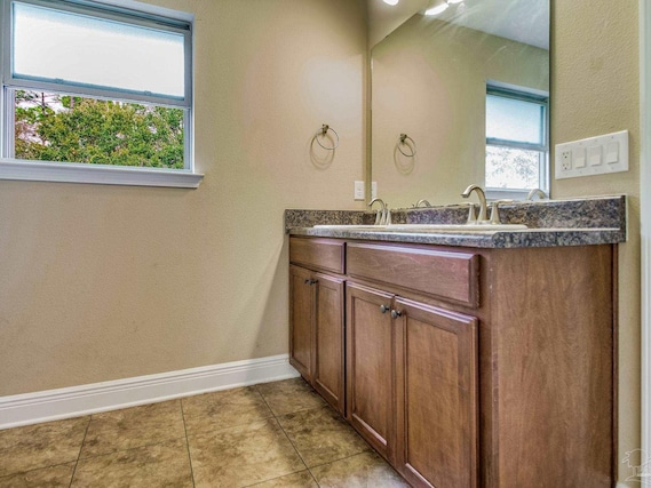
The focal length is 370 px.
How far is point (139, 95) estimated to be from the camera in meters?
1.89

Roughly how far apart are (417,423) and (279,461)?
1.98 ft

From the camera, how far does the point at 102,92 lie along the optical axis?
1.81 meters

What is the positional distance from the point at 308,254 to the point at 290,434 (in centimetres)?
83

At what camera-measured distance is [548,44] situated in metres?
1.32

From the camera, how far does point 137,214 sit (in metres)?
1.83

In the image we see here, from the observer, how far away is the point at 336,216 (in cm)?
228

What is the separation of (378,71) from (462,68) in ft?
2.24

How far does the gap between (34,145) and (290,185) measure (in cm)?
126

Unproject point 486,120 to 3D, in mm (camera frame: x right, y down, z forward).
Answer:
(718, -550, 1639)

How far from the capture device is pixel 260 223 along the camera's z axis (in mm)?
2096

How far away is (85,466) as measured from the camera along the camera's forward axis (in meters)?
1.35

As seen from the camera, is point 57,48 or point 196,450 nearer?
point 196,450

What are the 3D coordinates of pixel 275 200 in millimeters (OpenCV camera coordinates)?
(-295, -254, 2133)

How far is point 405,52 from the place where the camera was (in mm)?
2075

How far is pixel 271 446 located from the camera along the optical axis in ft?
4.84

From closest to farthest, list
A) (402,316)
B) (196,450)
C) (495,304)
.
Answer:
(495,304), (402,316), (196,450)

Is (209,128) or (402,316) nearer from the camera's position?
(402,316)

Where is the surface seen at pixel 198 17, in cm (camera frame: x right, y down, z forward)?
(-67, -120, 192)

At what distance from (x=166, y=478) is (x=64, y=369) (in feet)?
2.74

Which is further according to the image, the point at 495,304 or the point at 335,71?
the point at 335,71

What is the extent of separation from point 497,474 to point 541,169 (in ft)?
3.35

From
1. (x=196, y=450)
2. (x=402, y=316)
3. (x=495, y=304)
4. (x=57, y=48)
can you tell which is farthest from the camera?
(x=57, y=48)
